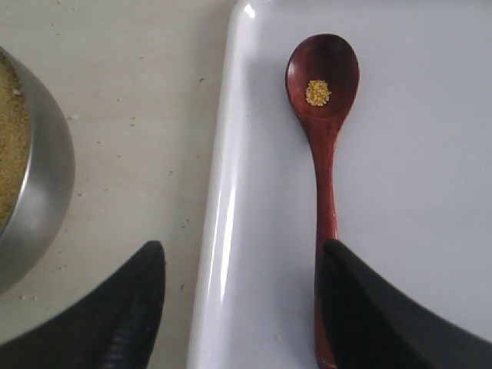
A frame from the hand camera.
> In the direction the gripper is pointing, how far off is the tray at pixel [254, 193]?
about 9.9 centimeters
> Determine the left-right offset of the tray at pixel [254, 193] from the fingertips.
right by 0.7 centimeters
> Robot, how far are your fingertips from the wooden spoon at pixel [323, 115]?
about 12.4 centimeters
